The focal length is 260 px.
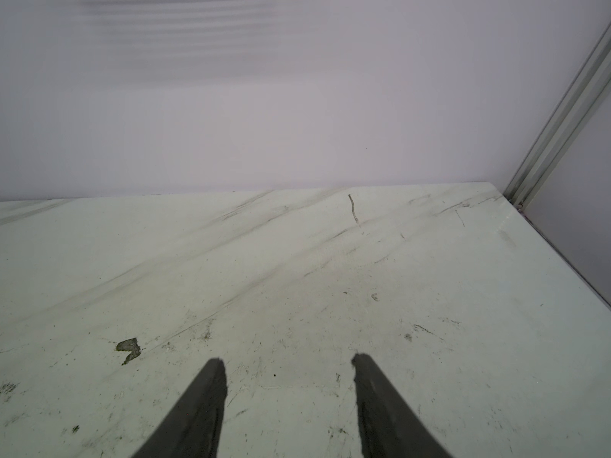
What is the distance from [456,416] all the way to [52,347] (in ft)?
1.449

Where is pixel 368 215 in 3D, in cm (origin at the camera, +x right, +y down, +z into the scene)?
(10.4, -2.2, 44.5)

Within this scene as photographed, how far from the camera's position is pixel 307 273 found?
0.364 metres

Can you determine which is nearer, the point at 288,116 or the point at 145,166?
the point at 288,116

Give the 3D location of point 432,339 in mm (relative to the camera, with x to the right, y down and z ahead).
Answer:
(143, 118, 309)

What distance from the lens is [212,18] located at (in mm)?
312

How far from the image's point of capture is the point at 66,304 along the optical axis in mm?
316

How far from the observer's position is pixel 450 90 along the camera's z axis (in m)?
0.399

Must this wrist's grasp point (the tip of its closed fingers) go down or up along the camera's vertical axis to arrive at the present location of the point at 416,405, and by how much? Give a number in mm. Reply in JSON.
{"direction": "down", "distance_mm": 114}

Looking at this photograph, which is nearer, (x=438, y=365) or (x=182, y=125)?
(x=438, y=365)

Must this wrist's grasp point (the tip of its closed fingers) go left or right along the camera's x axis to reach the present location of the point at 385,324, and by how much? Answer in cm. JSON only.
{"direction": "right", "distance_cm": 10.2}

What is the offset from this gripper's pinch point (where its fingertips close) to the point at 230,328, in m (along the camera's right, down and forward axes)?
(-0.082, 0.064, 0.211)

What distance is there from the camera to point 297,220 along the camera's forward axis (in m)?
0.431

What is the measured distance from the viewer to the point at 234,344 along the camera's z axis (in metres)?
0.293

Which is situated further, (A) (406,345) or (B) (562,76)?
(B) (562,76)

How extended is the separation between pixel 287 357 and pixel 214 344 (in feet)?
0.281

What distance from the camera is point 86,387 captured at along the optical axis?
25.7cm

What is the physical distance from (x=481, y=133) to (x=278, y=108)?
13.41 inches

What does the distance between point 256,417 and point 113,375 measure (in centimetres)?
16.1

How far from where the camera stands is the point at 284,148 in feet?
1.427

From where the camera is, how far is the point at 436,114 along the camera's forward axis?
422 millimetres

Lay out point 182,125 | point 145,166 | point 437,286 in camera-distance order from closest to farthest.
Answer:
point 437,286 < point 182,125 < point 145,166

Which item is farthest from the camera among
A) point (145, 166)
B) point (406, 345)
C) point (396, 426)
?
point (145, 166)

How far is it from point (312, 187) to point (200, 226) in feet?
0.704

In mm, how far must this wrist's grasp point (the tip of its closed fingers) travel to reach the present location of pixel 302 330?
223

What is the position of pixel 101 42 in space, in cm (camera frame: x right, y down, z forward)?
(-27.2, -23.2, 31.4)

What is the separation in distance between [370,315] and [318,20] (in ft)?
1.165
